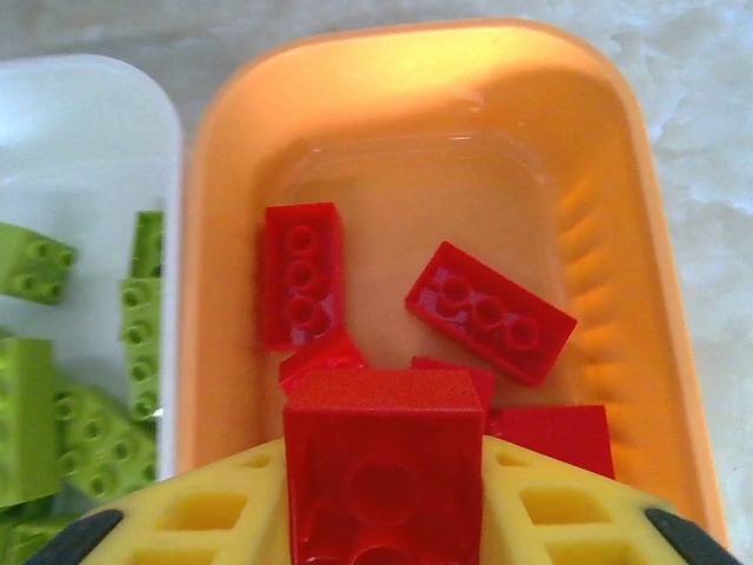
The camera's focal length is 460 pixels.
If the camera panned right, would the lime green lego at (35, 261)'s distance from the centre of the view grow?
yes

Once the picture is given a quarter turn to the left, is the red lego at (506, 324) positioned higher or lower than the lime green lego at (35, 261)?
higher

